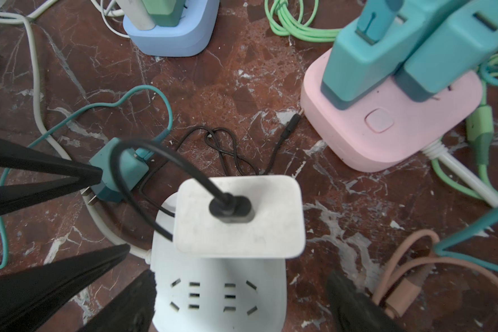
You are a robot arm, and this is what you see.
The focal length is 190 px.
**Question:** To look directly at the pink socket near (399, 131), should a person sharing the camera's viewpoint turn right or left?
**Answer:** Right.

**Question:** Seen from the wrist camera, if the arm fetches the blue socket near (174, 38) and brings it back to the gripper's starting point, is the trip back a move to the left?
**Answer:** No.

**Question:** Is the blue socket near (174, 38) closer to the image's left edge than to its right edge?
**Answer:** Yes.

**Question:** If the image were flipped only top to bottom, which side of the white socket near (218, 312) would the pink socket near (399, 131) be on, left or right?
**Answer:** Right.

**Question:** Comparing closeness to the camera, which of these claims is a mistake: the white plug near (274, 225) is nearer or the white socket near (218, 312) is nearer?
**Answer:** The white socket is nearer.

